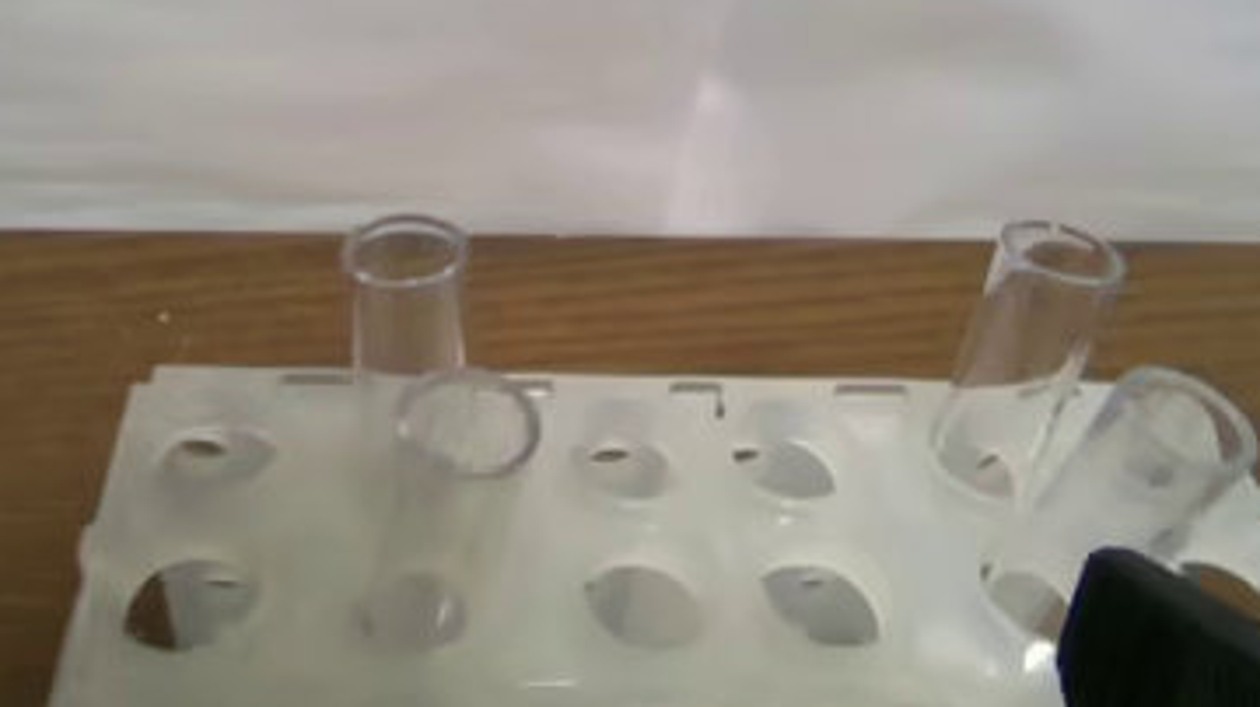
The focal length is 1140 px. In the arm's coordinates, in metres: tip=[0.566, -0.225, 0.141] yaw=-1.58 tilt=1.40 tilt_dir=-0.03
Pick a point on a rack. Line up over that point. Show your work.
Rack: pixel (705, 603)
Where the gripper would land: below the picture
Error right in the picture ≈ 0.032 m
Error up in the picture ≈ 0.044 m
Picture right, in the arm's axes = (cos(yaw), sin(yaw)) = (cos(-1.58), sin(-1.58)) = (-0.009, -1.000)
Picture up, in the arm's axes = (-sin(yaw), cos(yaw)) = (1.000, -0.009)
Move = error right × picture right + error up × picture up = 0.032 × (-0.009, -1.000) + 0.044 × (1.000, -0.009) = (0.044, -0.032) m
New position = tip + move = (0.566, -0.225) + (0.044, -0.032) = (0.610, -0.257) m
Length of the move = √(0.044² + (-0.032)²) = 0.054 m
Lined up before moving (within 0.02 m)? 0.054 ≥ 0.02, so no
